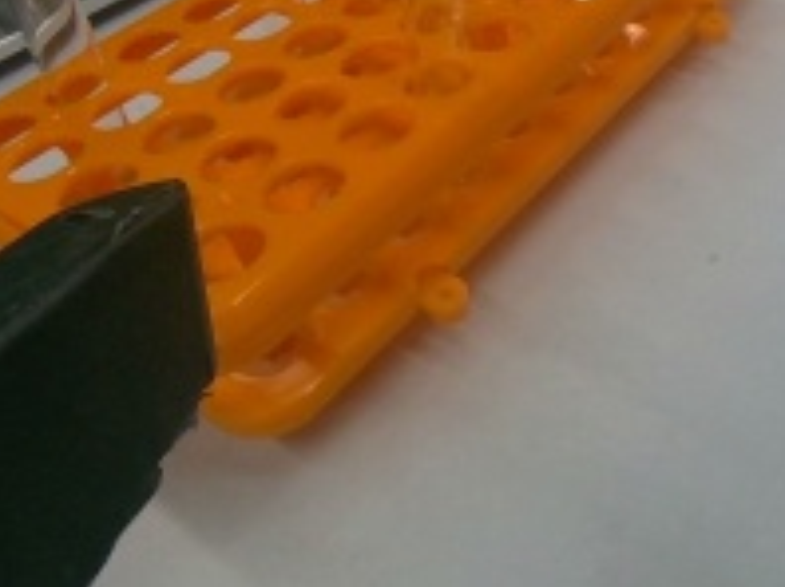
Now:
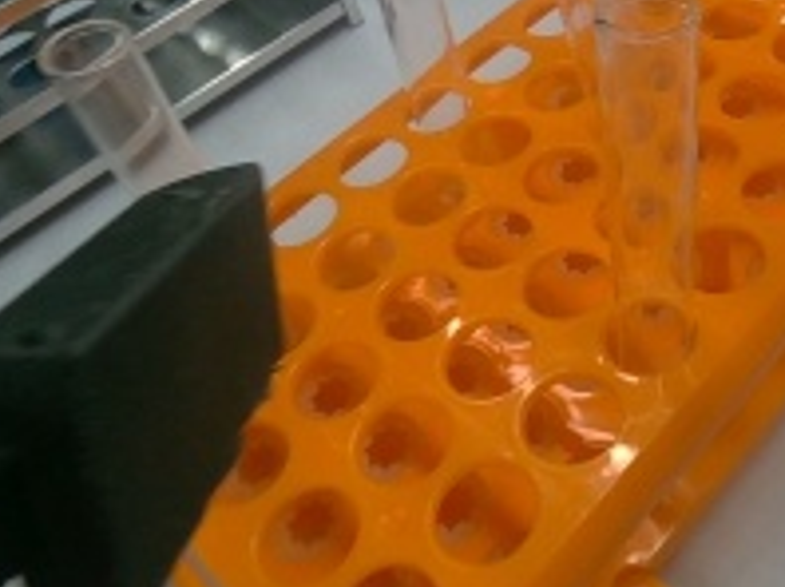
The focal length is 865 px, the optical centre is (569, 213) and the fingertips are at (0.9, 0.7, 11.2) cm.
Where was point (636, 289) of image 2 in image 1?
[428, 55]
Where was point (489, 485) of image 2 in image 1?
[310, 171]
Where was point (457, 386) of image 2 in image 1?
[285, 124]
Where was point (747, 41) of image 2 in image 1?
out of view
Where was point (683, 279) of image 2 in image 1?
[466, 45]
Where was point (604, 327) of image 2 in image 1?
[404, 78]
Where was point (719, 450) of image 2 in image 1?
[504, 182]
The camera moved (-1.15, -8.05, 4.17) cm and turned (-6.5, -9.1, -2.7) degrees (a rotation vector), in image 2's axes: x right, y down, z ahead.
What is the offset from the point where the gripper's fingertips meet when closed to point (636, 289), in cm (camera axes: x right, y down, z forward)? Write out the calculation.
Match in image 1: (428, 55)
Lens distortion: small
With the camera's turn undone = (428, 55) rotated by (6.5, 9.1, 2.7) degrees = (575, -50)
Disparity in y = -50 - 289 = -339 px
Pixels from centre = -50 - 213 = -263 px
Depth = (focal length * move down - pixels from centre * move ahead) / disparity = (865 * (-8.05) - (-263) * 4.17) / (-339) = (-6963.25 - (-1096.71)) / (-339) = -5866.54 / (-339) = 17.3 cm
Right of the camera = (x - centre x) * depth / focal length = (636 - 569) * 17.3 / 865 = 1.3 cm
Down from the camera = (y - centre y) * depth / focal length = (289 - 213) * 17.3 / 865 = 1.5 cm
Offset = (right, down, depth) - fingertips = (1.3, 1.5, 17.3) - (0.9, 0.7, 11.2) = (0.4, 0.8, 6.1) cm
If I closed now, would that point be between the fingertips? no
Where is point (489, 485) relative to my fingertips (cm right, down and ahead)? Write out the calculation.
Match in image 1: (310, 171)
Lens distortion: small
With the camera's turn undone = (310, 171) rotated by (6.5, 9.1, 2.7) degrees = (456, 66)
Disparity in y = 66 - 485 = -419 px
Pixels from centre = 66 - 213 = -147 px
Depth = (focal length * move down - pixels from centre * move ahead) / disparity = (865 * (-8.05) - (-147) * 4.17) / (-419) = (-6963.25 - (-612.99)) / (-419) = -6350.26 / (-419) = 15.2 cm
Right of the camera = (x - centre x) * depth / focal length = (489 - 569) * 15.2 / 865 = -1.4 cm
Down from the camera = (y - centre y) * depth / focal length = (485 - 213) * 15.2 / 865 = 4.8 cm
Offset = (right, down, depth) - fingertips = (-1.4, 4.8, 15.2) - (0.9, 0.7, 11.2) = (-2.3, 4.1, 4.0) cm
If I closed now, would that point be between the fingertips? no
